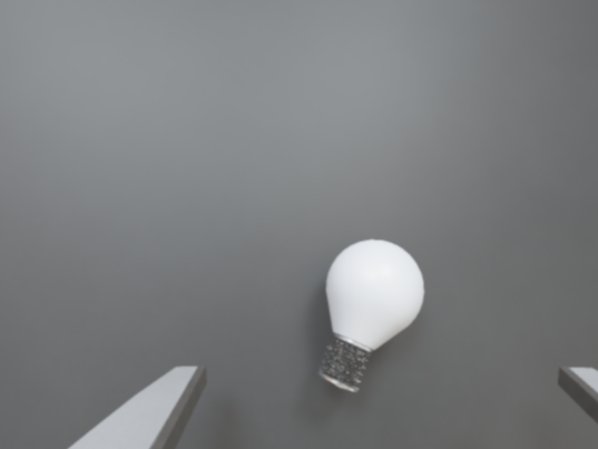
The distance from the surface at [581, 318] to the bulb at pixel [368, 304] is 98 millimetres.
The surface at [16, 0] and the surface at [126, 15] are 40 millimetres apart.
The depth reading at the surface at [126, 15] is 164 millimetres.
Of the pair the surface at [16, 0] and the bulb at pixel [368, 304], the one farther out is the surface at [16, 0].
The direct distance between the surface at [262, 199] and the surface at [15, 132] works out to 90 millimetres.
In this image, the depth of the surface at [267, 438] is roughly 142 millimetres.
